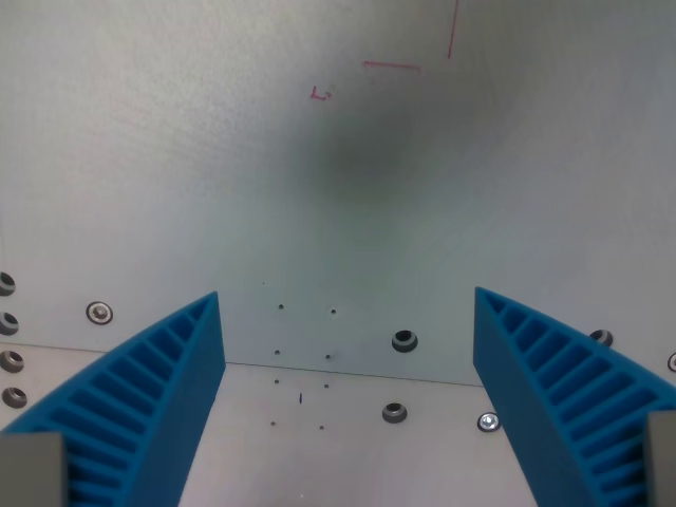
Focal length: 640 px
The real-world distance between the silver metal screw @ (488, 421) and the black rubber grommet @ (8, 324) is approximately 35.2 centimeters.
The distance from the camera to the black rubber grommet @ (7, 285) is 43.7 centimeters.
